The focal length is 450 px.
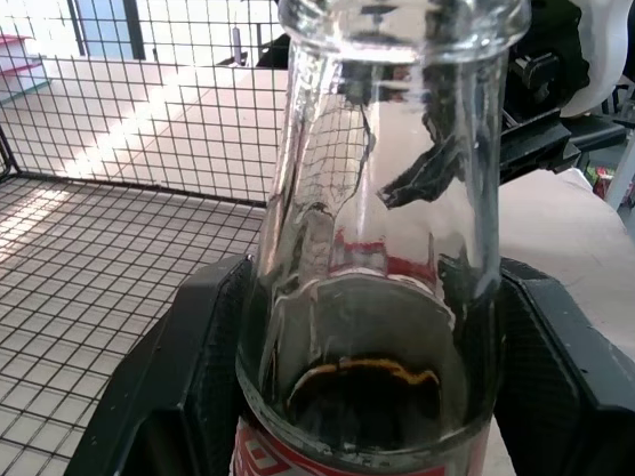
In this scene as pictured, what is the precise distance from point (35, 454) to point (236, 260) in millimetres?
159

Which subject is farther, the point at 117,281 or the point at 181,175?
the point at 181,175

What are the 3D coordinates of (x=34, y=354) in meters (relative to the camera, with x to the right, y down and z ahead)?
(-0.138, 0.057, 0.220)

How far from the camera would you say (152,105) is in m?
0.501

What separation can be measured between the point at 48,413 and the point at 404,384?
188 mm

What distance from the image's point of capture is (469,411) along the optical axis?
70mm

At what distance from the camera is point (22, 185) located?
358 millimetres

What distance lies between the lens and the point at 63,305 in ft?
0.814

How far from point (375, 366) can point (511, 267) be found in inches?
1.21

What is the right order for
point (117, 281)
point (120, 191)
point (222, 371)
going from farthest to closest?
point (120, 191)
point (117, 281)
point (222, 371)

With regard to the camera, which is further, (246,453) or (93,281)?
(93,281)

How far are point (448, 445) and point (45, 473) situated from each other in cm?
17.4

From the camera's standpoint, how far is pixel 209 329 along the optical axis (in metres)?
0.068

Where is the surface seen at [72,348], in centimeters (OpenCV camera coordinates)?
(-12.2, 5.5, 22.3)

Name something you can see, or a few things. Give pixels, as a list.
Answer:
- glass bottle [390, 188]

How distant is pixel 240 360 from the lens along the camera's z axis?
7.5 cm

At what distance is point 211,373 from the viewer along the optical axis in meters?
0.065

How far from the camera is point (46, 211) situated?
12.90 inches
